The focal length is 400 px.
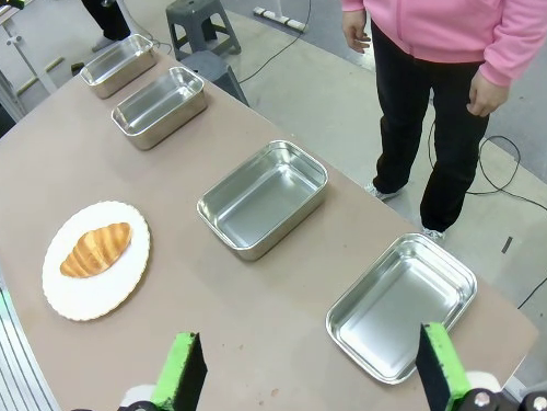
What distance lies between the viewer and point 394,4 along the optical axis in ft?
2.363

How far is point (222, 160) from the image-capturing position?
27.75 inches

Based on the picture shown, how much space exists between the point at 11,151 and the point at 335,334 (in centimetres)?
90.4

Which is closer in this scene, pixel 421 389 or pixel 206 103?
pixel 421 389

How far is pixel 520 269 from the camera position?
1.371 meters

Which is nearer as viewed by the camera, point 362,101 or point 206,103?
point 206,103

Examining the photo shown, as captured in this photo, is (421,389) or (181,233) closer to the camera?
(421,389)

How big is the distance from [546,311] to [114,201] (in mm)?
1539

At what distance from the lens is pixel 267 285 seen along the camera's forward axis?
558 mm

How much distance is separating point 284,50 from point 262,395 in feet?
7.477

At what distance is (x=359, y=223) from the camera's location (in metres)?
0.588

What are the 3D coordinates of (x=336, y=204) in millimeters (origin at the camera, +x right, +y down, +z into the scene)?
(99, -2, 613)

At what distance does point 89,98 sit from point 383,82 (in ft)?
2.722

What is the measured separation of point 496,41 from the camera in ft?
2.228

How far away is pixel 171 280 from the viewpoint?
1.932 feet

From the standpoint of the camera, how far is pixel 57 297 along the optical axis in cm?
58.8

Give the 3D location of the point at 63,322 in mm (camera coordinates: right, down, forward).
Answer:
(-354, 190, 577)
